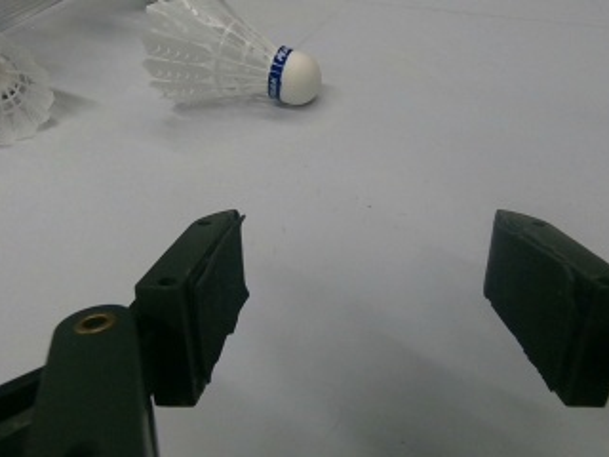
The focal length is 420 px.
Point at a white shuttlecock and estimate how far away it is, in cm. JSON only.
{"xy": [214, 61], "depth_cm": 19.5}
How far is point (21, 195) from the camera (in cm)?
19.4
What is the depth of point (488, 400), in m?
0.115
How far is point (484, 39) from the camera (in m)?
0.240
